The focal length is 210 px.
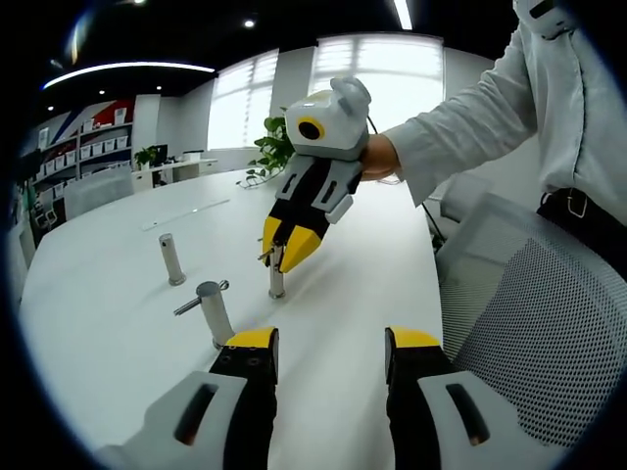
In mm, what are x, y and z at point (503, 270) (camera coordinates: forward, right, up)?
(201, 233, -44)

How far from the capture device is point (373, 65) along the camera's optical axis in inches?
72.85

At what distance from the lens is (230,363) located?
6.6 centimetres

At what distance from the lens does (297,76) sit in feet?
7.320

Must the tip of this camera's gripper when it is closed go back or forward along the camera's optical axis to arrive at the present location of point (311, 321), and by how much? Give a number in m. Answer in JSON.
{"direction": "forward", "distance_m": 0.081}

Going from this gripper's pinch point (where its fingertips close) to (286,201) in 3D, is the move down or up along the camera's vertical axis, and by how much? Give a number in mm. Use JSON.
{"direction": "up", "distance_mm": 96}

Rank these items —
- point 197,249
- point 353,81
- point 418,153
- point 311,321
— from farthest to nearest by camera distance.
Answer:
point 197,249 > point 418,153 > point 311,321 > point 353,81

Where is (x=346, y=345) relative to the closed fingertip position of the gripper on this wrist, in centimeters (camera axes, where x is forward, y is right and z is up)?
(5.7, 1.2, -4.0)

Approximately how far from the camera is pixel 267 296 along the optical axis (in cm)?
22.3

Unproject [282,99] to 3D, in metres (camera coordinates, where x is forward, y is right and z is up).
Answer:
(2.434, -0.667, 1.997)

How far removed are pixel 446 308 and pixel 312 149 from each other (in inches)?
10.81

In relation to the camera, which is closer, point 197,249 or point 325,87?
point 197,249

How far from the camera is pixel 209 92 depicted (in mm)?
2948

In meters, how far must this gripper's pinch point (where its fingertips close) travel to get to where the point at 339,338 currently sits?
0.073

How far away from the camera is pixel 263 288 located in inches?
9.24

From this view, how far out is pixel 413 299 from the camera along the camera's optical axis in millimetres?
239

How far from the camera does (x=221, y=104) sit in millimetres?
2947

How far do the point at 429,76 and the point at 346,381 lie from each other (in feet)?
9.112

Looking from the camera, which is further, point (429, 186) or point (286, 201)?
point (429, 186)

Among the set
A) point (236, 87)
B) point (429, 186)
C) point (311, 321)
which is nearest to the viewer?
point (311, 321)

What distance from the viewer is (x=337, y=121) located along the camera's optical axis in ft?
0.528

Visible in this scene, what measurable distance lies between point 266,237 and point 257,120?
132.59 inches

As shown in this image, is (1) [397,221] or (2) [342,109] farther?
(1) [397,221]

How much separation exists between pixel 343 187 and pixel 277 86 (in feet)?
10.529

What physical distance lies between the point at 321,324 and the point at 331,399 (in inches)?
3.22

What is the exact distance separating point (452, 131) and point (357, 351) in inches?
11.14

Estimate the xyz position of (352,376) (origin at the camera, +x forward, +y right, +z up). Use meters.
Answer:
(0.141, 0.019, -0.113)
